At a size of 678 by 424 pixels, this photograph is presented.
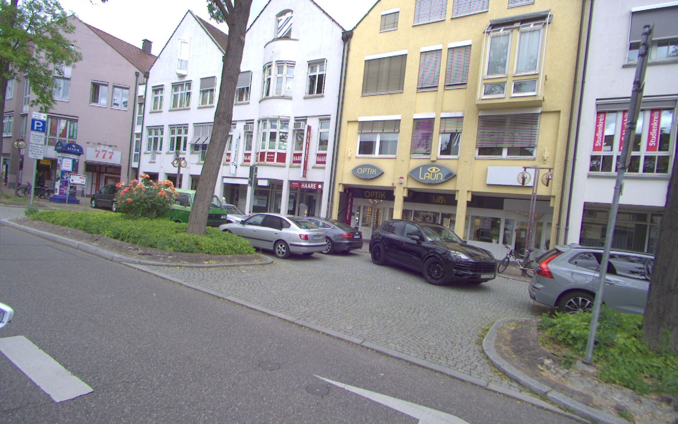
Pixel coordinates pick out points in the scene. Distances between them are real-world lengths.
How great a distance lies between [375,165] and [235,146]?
1083 cm

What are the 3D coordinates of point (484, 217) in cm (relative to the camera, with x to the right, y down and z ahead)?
(764, -21, 1849)

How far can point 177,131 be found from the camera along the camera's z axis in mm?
28684

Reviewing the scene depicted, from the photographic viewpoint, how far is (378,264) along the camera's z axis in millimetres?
12508

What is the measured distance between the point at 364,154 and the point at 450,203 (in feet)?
21.2

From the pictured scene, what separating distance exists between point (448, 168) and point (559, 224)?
5.27 meters

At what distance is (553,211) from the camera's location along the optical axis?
16.8 metres

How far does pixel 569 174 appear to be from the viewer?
14449 millimetres

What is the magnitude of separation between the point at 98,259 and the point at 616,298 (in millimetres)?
10733

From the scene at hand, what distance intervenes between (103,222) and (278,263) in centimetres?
514

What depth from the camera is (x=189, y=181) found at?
27.4 metres

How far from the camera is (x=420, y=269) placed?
420 inches

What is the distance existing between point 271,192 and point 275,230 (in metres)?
15.0

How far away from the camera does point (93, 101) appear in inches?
1314

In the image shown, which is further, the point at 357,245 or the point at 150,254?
the point at 357,245

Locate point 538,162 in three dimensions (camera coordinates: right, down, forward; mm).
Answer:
(8609, -2459, 15154)

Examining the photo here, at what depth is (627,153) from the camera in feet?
13.2

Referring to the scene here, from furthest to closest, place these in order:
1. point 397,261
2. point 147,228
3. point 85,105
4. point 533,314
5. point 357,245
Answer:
1. point 85,105
2. point 357,245
3. point 397,261
4. point 147,228
5. point 533,314

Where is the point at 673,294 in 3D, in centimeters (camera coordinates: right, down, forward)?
(427, 90, 447)

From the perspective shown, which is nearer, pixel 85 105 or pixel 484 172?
pixel 484 172

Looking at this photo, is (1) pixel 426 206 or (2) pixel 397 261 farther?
(1) pixel 426 206

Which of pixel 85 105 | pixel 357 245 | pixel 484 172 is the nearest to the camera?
pixel 357 245

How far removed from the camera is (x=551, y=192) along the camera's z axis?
14.8 m
